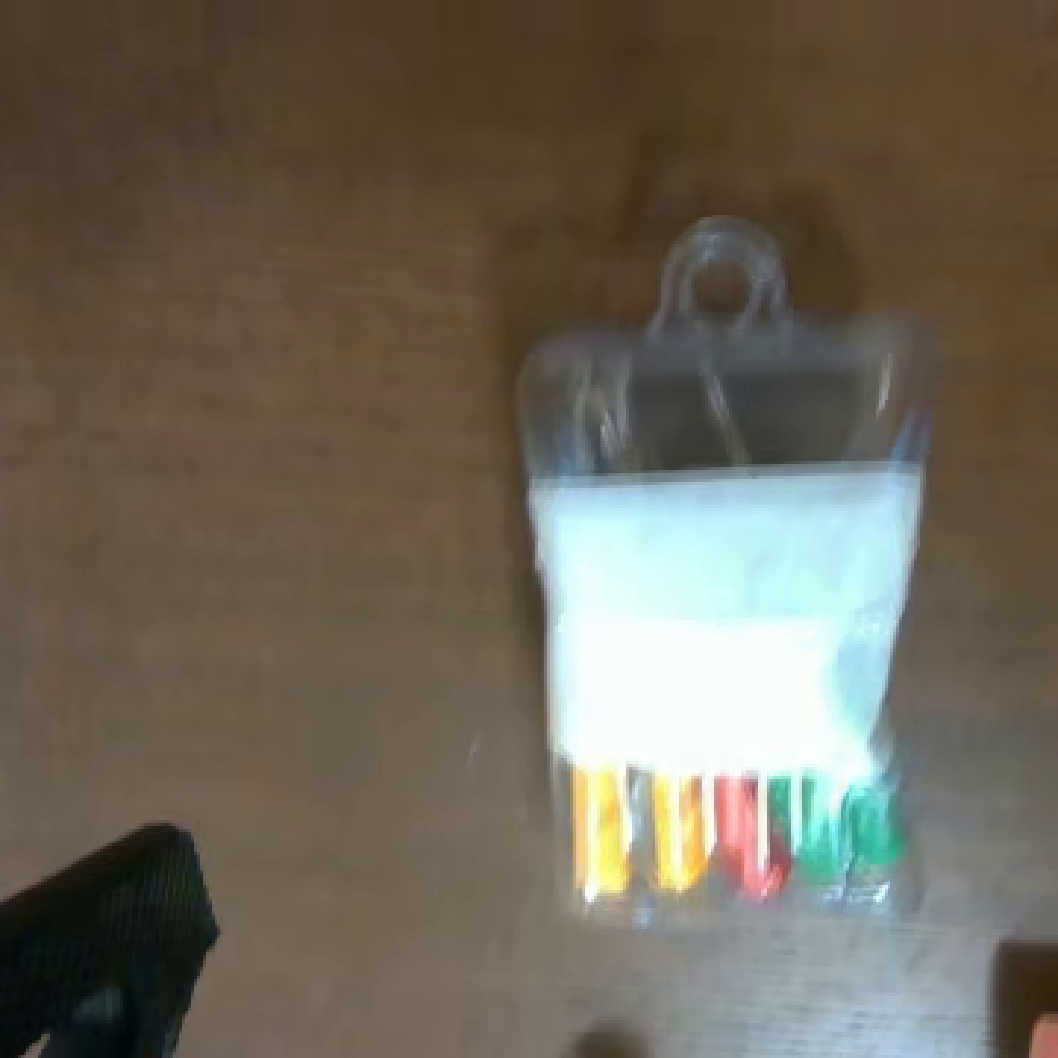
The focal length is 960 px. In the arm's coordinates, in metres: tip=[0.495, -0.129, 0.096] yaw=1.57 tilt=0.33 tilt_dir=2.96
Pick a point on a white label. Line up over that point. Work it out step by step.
White label: pixel (727, 636)
Where the gripper would land: (628, 689)
Error right in the picture: about 0.017 m
Error up in the picture: about 0.010 m
Picture right, in the arm's axes = (cos(yaw), sin(yaw)) = (cos(1.57), sin(1.57)) = (0.001, 1.000)
Picture up, in the arm's axes = (-sin(yaw), cos(yaw)) = (-1.000, 0.001)
Move = error right * picture right + error up * picture up = 0.017 * (0.001, 1.000) + 0.010 * (-1.000, 0.001) = (-0.010, 0.017) m
New position = tip + move = (0.495, -0.129) + (-0.010, 0.017) = (0.485, -0.112) m
Distance to move = sqrt((-0.010)^2 + 0.017^2) = 0.01972 m
Lined up to begin with (within 0.02 m)? 0.01972 < 0.02, so yes
